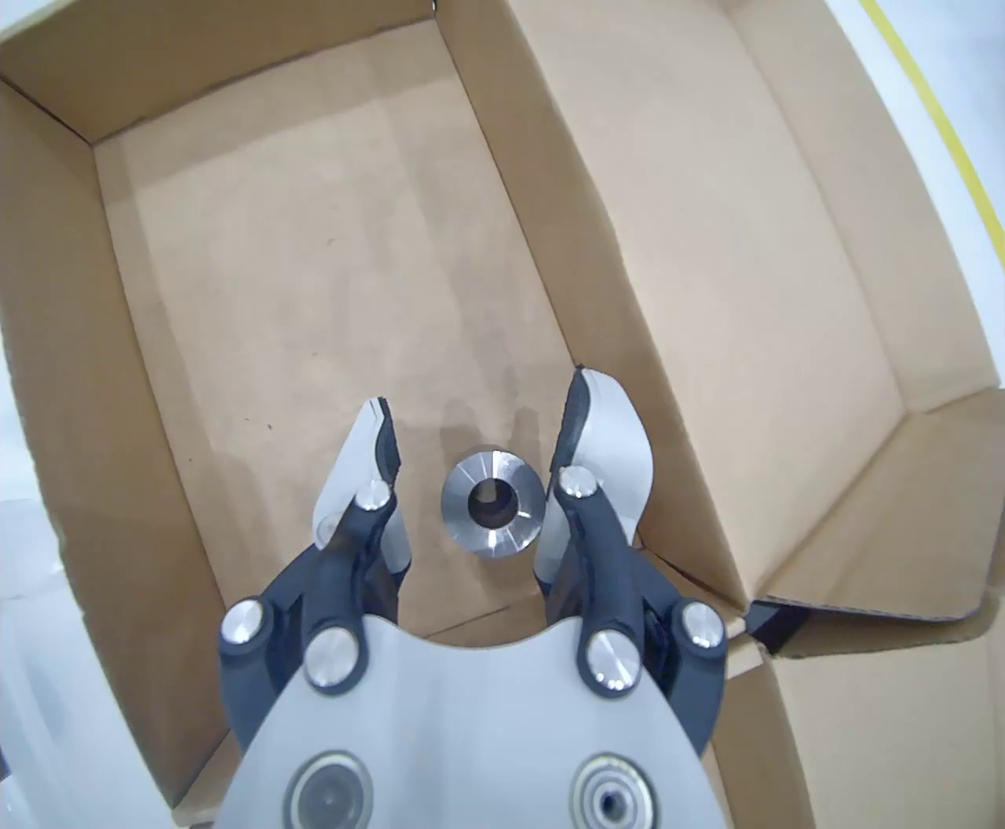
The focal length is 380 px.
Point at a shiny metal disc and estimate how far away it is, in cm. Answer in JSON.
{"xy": [493, 496], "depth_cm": 13.7}
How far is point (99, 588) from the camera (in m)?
0.12
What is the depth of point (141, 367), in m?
0.18
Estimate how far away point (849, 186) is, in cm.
21.1
